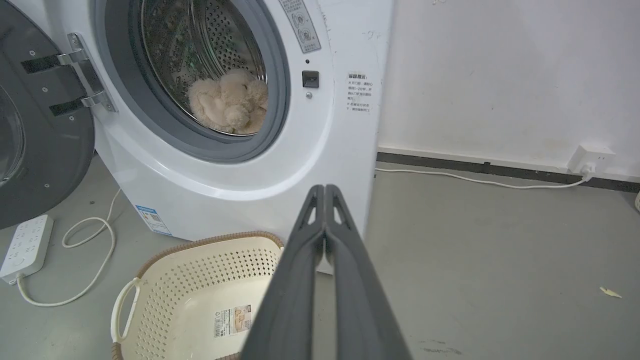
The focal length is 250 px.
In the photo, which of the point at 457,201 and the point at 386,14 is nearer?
the point at 386,14

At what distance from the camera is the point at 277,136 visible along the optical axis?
405 mm

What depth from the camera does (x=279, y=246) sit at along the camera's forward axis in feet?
1.655

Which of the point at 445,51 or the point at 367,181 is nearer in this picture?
the point at 367,181

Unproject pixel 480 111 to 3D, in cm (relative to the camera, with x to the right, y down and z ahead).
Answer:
(51.7, -20.6, 76.3)

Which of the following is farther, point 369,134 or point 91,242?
point 91,242

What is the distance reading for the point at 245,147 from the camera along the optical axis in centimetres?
42.9

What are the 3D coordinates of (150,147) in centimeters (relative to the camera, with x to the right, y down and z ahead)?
(-34.6, -6.2, 50.5)

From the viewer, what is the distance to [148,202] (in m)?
0.610

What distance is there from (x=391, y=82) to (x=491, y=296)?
647 millimetres

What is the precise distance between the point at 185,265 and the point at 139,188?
21.9cm

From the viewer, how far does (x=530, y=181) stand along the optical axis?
83.4 cm

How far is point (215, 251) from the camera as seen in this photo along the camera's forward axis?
541mm

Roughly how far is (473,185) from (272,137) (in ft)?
2.522

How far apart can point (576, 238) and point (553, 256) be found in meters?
0.120

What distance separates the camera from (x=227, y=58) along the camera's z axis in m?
0.716

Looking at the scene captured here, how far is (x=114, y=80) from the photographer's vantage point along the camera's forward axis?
0.420m
